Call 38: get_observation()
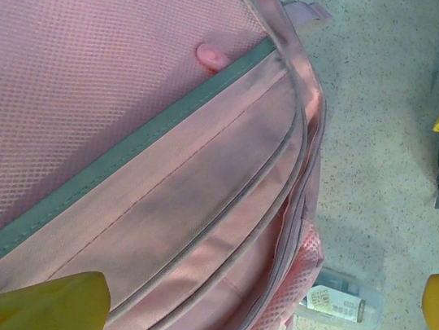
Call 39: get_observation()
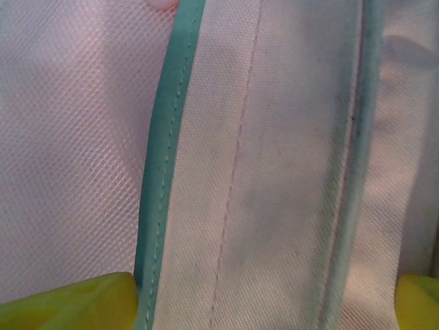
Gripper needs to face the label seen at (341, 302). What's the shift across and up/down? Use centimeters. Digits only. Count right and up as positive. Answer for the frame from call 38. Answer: (7.1, -16.4)
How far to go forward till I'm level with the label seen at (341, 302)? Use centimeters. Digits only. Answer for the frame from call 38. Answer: 13.9
